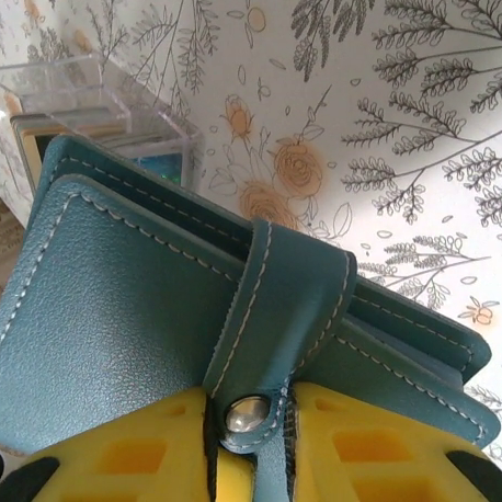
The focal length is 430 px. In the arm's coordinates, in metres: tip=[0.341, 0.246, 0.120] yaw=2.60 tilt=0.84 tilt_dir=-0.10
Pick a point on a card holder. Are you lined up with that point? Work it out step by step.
Card holder: pixel (121, 338)
Where the gripper would land if lowered vertically: (463, 189)
Error right in the picture ≈ -0.022 m
Error up in the picture ≈ 0.018 m (measured in the arm's xy plane; from this camera angle, the point appears below the landing spot)
Picture right, in the arm's axes = (cos(yaw), sin(yaw)) = (cos(2.60), sin(2.60)) = (-0.857, 0.516)
Picture up, in the arm's axes = (-sin(yaw), cos(yaw)) = (-0.516, -0.857)
Move = error right × picture right + error up × picture up = -0.022 × (-0.857, 0.516) + 0.018 × (-0.516, -0.857) = (0.010, -0.027) m
New position = tip + move = (0.341, 0.246) + (0.010, -0.027) = (0.351, 0.219) m
Distance to move = √(0.010² + (-0.027)²) = 0.029 m
Lined up (within 0.02 m)? 0.029 ≥ 0.02, so no
